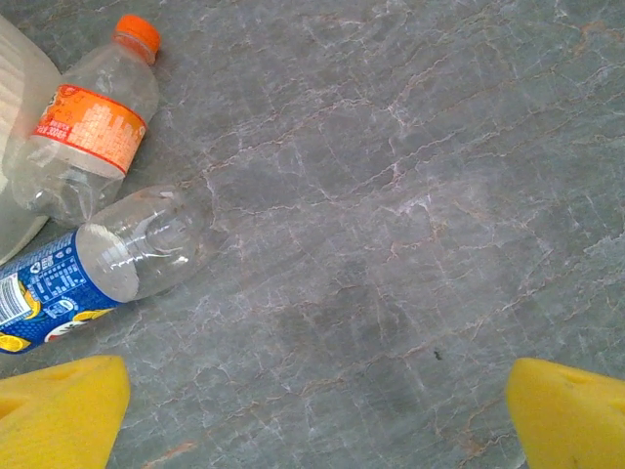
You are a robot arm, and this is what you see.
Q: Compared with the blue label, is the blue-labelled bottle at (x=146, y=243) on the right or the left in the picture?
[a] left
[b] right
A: b
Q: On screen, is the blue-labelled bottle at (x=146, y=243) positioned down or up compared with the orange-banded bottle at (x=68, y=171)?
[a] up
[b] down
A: b
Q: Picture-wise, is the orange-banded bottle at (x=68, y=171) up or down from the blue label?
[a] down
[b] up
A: b
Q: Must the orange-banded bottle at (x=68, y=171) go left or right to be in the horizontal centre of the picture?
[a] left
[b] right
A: b
